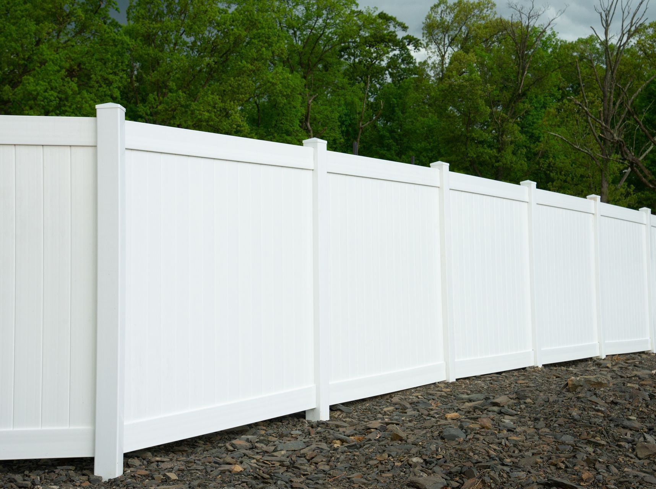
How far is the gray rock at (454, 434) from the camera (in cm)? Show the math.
Opposite edges: (441, 434), (465, 434)
Actual size ~ 16.2 cm
Apparent size = 465 - 441 = 24 px
Focal length ~ 590 px
Depth = focal length * actual size / apparent size = 590 * 16.2 / 24 = 398.2 cm
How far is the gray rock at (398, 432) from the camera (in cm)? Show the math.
Opposite edges: (390, 436), (406, 436)
Actual size ~ 11.3 cm
Apparent size = 406 - 390 = 16 px
Depth = focal length * actual size / apparent size = 590 * 11.3 / 16 = 416.7 cm
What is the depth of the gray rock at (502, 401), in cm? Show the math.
Opposite edges: (490, 403), (510, 399)
Actual size ~ 17.2 cm
Apparent size = sqrt((510 - 490)**2 + (403 - 399)**2) = 20 px
Depth = focal length * actual size / apparent size = 590 * 17.2 / 20 = 507.4 cm
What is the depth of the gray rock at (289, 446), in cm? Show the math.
Opposite edges: (276, 447), (305, 445)
Actual size ~ 19.7 cm
Apparent size = sqrt((305 - 276)**2 + (447 - 445)**2) = 29 px
Depth = focal length * actual size / apparent size = 590 * 19.7 / 29 = 400.8 cm
